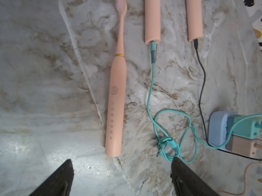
- From the camera, how far is the point at (201, 86)?
- 29 centimeters.
- From the camera, how far is the point at (186, 140)?
- 27 centimeters.
- From the camera, how far is the point at (111, 162)?
- 18 centimeters.
- From the camera, how far is the point at (185, 83)?
- 26 centimeters.
- From the camera, how far is the point at (189, 103)?
- 27 centimeters.
